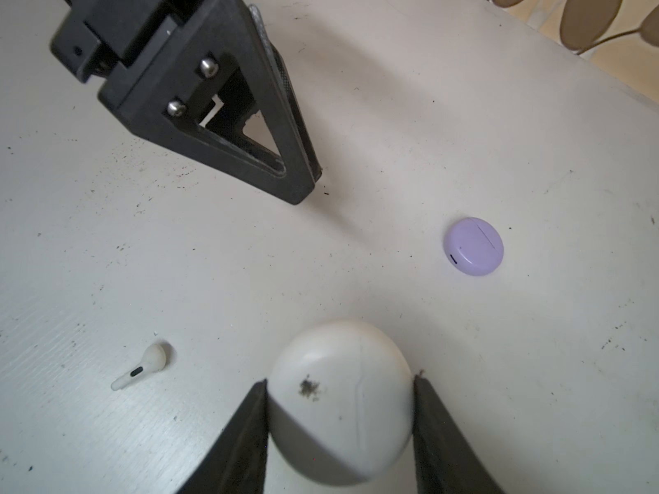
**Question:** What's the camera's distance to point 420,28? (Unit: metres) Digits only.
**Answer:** 0.385

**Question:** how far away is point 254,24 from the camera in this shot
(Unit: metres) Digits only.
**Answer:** 0.117

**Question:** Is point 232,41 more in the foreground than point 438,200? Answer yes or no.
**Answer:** Yes.

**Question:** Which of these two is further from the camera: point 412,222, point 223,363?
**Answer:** point 412,222

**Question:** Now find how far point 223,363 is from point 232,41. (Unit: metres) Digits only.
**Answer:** 0.177

